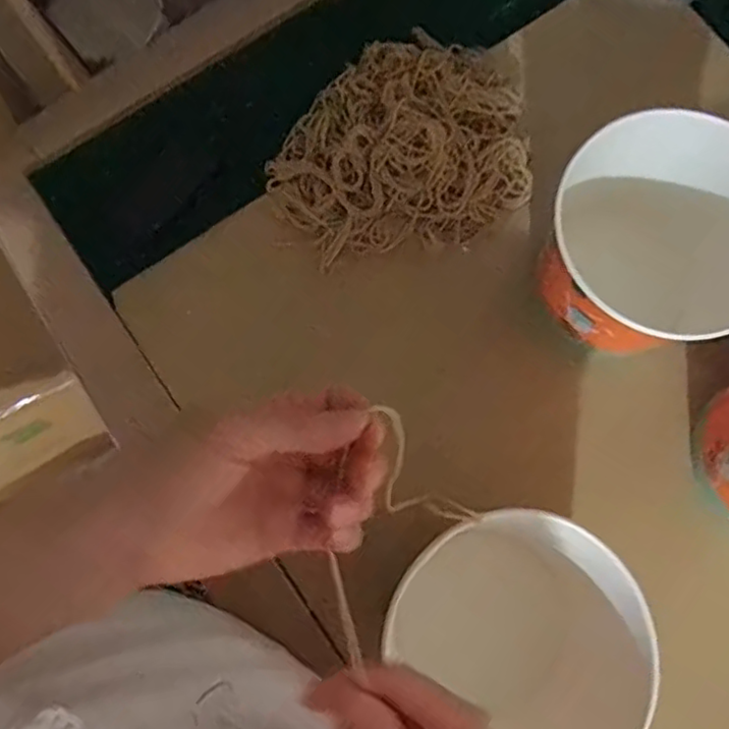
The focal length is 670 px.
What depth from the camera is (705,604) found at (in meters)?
0.544

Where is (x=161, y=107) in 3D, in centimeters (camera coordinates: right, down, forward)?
(-18.9, -24.0, 62.3)

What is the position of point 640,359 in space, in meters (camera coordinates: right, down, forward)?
(0.225, -0.004, 0.544)

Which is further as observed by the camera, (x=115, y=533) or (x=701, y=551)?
(x=701, y=551)

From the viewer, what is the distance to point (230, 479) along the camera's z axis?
0.261 m

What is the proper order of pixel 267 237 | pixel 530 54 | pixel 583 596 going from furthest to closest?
pixel 530 54 > pixel 267 237 > pixel 583 596

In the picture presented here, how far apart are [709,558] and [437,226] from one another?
353 mm

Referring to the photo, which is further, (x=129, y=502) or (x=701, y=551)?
(x=701, y=551)

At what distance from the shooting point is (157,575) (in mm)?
274

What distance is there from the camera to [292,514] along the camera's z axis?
0.290 meters

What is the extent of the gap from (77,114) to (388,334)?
339 mm

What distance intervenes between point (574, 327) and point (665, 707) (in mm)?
314

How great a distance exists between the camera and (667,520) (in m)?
0.562

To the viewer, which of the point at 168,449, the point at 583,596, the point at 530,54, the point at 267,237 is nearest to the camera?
the point at 168,449

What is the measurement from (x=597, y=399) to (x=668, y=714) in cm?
25.5

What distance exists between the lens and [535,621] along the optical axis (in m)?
0.513

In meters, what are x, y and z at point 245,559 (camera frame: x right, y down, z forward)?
(-0.050, 0.083, 0.284)

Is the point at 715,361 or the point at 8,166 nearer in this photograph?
the point at 715,361

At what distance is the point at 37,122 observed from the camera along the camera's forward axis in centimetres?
59.4

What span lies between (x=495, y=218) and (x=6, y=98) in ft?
2.701

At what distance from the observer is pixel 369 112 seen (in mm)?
564

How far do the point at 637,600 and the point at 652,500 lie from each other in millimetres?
194

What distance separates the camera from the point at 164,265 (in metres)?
0.566
